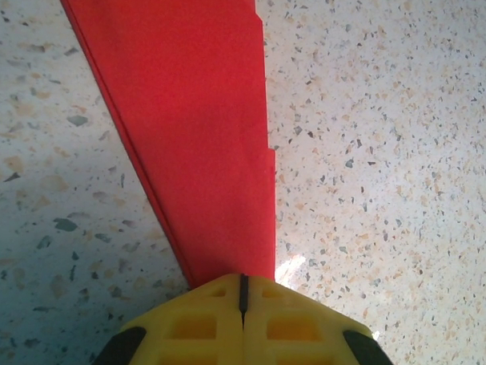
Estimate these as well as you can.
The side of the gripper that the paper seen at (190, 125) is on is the left.
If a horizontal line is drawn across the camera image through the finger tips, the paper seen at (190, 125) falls above it.
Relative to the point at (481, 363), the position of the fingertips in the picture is higher.
